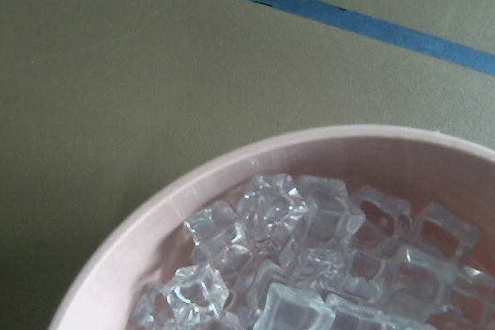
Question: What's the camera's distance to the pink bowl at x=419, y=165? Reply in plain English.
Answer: Seen from the camera, the pink bowl at x=419, y=165 lies at a depth of 140 millimeters.

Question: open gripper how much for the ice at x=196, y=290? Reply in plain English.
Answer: The width of the ice at x=196, y=290 is 22 millimeters.

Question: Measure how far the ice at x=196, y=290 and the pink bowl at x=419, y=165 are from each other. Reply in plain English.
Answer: Going straight from the ice at x=196, y=290 to the pink bowl at x=419, y=165 covers 95 millimeters.

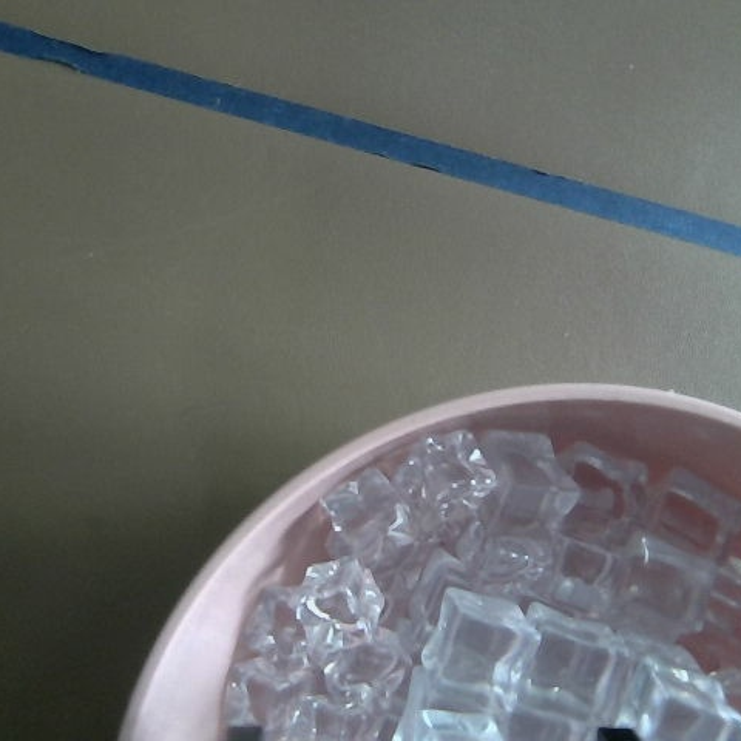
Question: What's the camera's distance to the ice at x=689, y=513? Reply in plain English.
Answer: Seen from the camera, the ice at x=689, y=513 lies at a depth of 200 millimeters.

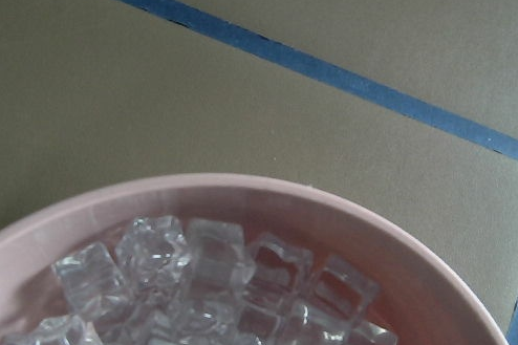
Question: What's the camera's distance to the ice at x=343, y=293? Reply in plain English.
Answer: Seen from the camera, the ice at x=343, y=293 lies at a depth of 183 millimeters.

